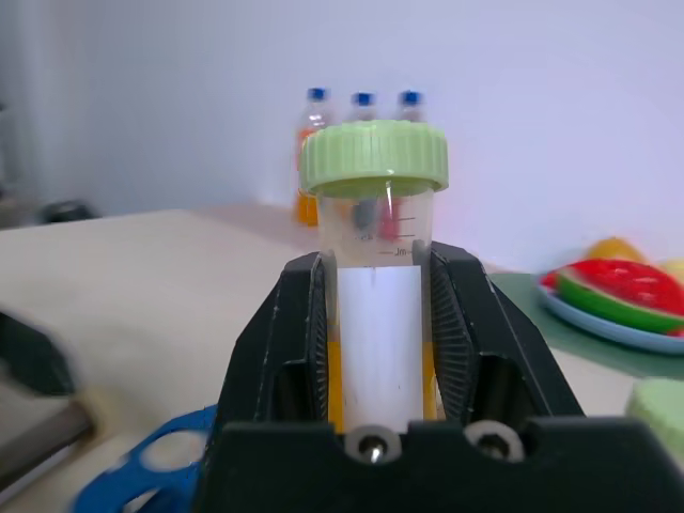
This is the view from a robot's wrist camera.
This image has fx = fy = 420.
### Estimate how far the spot at pixel (389,298) lies from the spot at pixel (601,304) in the physical scene. Answer in a sentence.
The actual distance between the spot at pixel (601,304) and the spot at pixel (389,298) is close to 425 mm.

### The spot at pixel (601,304) farther than the spot at pixel (486,357) by? Answer in a sentence.
Taking the spot at pixel (486,357) as the reference, the spot at pixel (601,304) is farther away by 358 mm.

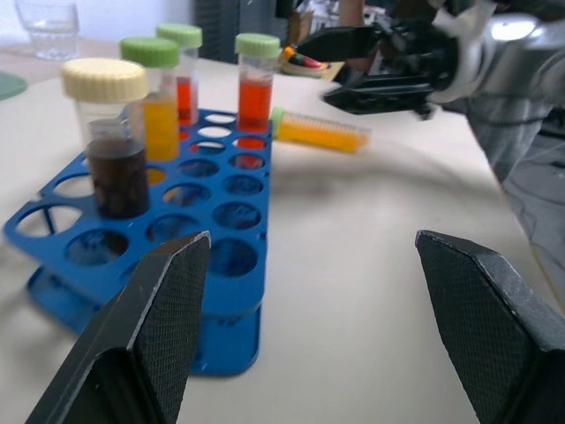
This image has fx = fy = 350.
### Estimate how far the spot at pixel (471,200) lies from the spot at pixel (252,167) in the physical scene. Answer in a sentence.
The actual distance between the spot at pixel (252,167) and the spot at pixel (471,200) is close to 228 mm.

### The spot at pixel (194,156) farther than the spot at pixel (139,140) by? Answer in a sentence.
Taking the spot at pixel (139,140) as the reference, the spot at pixel (194,156) is farther away by 83 mm.

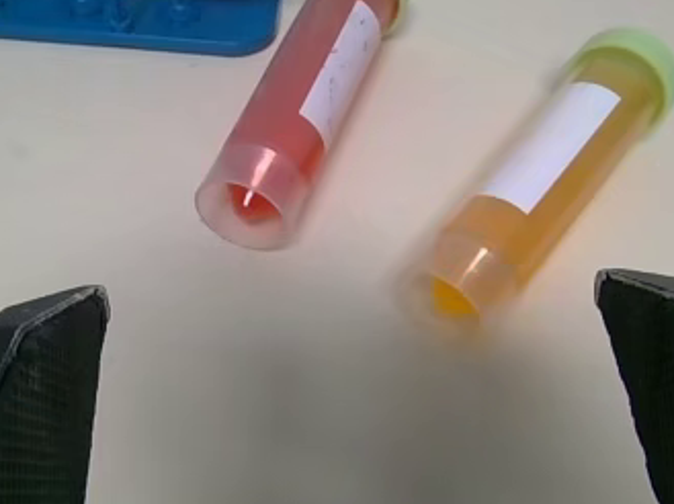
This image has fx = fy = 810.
### Estimate how far the spot at pixel (459,224) lies from the spot at pixel (277,121) in the physical scene. Answer in a sentence.
The actual distance between the spot at pixel (277,121) and the spot at pixel (459,224) is close to 58 mm.

